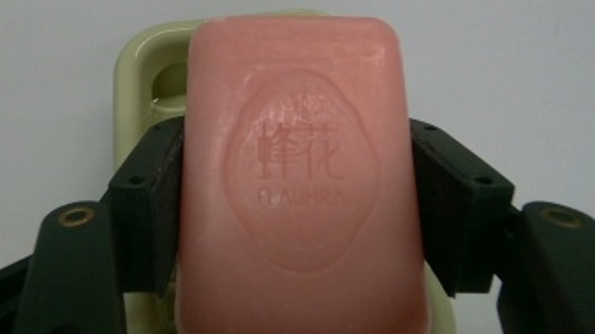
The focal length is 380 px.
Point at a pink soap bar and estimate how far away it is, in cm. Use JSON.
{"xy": [300, 255], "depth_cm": 7.4}
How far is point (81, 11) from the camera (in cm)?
17.5
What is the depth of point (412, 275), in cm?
7.5
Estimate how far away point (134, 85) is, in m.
0.125
